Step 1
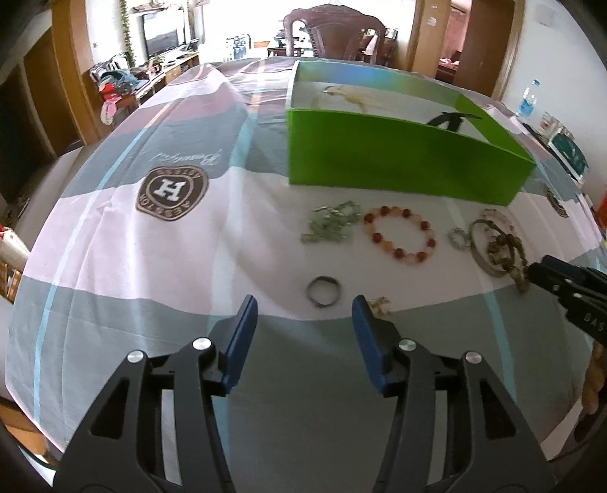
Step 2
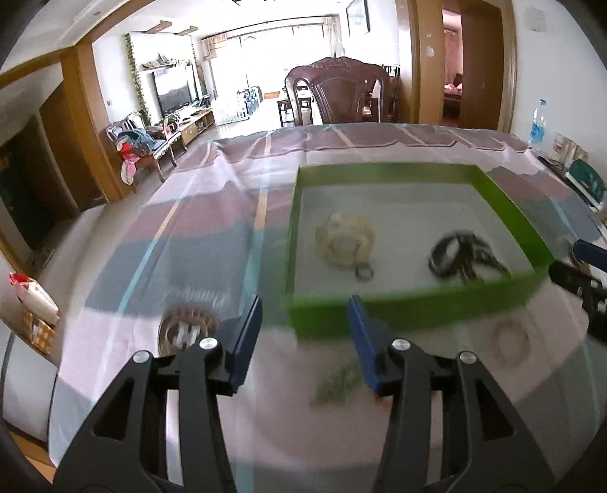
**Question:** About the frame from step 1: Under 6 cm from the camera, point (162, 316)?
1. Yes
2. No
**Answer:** 2

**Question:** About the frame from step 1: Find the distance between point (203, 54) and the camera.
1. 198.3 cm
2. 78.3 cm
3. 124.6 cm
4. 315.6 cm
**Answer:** 4

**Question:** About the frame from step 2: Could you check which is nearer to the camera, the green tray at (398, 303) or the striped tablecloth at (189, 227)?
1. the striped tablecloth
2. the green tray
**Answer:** 2

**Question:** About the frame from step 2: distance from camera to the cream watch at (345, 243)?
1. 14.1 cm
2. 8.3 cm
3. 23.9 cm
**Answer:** 3

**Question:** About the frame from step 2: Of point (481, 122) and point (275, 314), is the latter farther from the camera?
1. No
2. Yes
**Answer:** 1

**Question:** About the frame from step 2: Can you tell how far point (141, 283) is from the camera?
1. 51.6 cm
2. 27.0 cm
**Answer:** 2

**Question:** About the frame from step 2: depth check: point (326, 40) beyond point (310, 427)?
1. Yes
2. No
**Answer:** 1

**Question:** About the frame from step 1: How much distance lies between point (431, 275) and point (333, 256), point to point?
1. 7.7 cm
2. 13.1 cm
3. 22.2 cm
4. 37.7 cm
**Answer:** 1

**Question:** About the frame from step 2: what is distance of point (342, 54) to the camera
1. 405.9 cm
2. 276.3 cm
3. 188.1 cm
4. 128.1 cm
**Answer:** 1

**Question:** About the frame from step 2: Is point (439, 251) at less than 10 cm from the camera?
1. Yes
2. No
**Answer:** 2

